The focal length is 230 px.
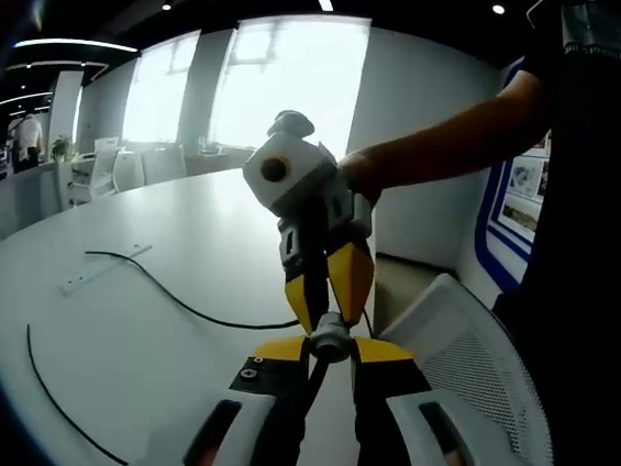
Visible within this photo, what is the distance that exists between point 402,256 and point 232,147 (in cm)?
253.8

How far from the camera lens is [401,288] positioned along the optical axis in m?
1.989

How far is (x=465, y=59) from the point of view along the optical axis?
5.011 feet

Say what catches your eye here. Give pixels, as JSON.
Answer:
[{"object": "white cable gland", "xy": [331, 340]}]

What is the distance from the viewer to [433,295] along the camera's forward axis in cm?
31.3

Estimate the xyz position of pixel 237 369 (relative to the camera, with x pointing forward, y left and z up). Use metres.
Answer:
(0.274, 0.105, -0.191)

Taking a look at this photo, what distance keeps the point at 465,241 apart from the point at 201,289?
8.093ft

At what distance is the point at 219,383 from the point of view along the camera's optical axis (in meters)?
0.245

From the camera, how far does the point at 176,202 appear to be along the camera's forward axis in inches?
34.19

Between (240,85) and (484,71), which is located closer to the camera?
(484,71)

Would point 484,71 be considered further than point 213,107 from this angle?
No

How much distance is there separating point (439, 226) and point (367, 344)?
2478 millimetres

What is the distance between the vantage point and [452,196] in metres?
2.038

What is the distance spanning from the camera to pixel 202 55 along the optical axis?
2551mm

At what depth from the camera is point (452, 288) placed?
285 millimetres

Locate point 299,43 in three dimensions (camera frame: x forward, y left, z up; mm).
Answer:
(2158, 192, 2337)

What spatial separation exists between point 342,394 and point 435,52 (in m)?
2.839

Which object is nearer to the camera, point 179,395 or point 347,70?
point 179,395
